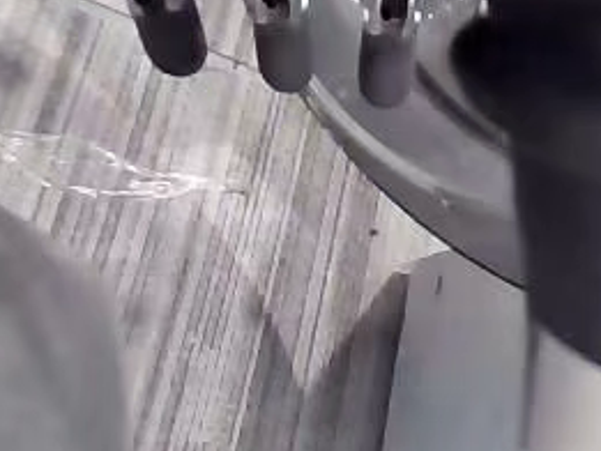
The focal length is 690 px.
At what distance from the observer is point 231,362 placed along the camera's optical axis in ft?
1.98

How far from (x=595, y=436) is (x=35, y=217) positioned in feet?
1.78

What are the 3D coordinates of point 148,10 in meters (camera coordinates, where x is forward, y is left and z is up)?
(0.156, 0.033, 0.048)

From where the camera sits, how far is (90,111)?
59.6 centimetres

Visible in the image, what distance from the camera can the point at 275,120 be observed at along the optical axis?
0.66m

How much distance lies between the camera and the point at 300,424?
0.61 metres

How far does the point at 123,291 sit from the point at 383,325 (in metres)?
0.24

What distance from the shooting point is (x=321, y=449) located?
0.62 meters

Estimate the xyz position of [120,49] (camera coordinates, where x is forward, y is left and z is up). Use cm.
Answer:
(61.5, 15.3, 15.3)

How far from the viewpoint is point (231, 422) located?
1.948 feet

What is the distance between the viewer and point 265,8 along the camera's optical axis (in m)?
0.16

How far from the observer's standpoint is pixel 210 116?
0.64 meters

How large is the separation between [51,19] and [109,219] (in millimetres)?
174

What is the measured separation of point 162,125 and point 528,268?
1.869 ft

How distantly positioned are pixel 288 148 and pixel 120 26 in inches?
7.10

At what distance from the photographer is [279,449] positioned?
0.60 meters

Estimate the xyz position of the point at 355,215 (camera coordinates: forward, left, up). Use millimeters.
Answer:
(673, -54, 11)
